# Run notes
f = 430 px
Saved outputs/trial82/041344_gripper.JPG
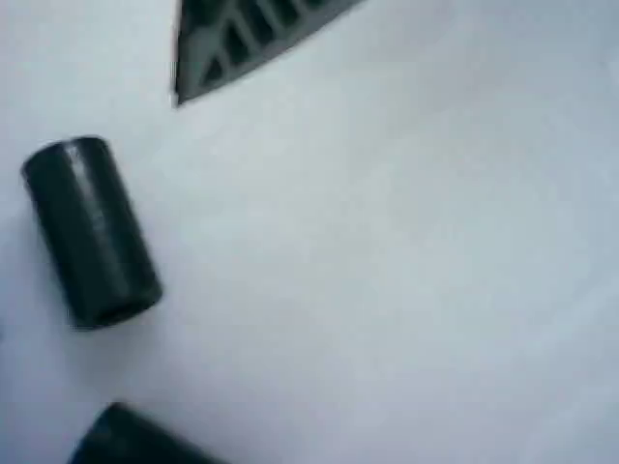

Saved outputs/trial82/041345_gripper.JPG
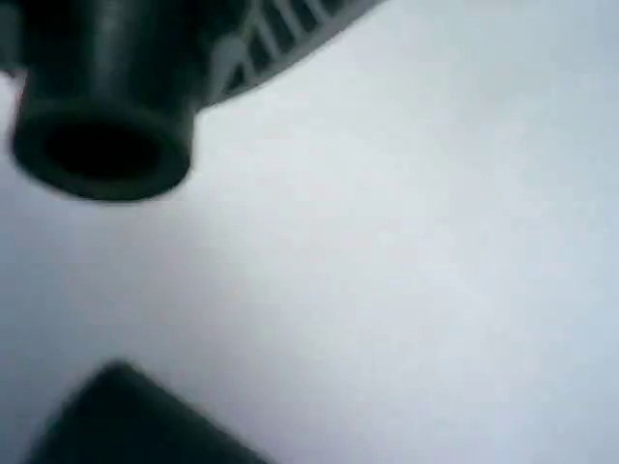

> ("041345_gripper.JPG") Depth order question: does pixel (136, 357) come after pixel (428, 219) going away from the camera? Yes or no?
Yes.
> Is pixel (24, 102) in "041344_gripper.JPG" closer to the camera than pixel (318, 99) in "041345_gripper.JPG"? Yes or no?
No.
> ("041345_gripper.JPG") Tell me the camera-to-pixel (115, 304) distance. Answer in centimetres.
~16.4cm.
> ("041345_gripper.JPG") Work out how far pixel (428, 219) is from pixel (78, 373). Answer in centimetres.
~15.2cm.
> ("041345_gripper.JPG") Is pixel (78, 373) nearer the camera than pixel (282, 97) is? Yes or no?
No.
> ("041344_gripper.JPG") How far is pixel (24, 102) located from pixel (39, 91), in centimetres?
~0.8cm.
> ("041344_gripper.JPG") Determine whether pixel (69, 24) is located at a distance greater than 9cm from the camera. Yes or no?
Yes.
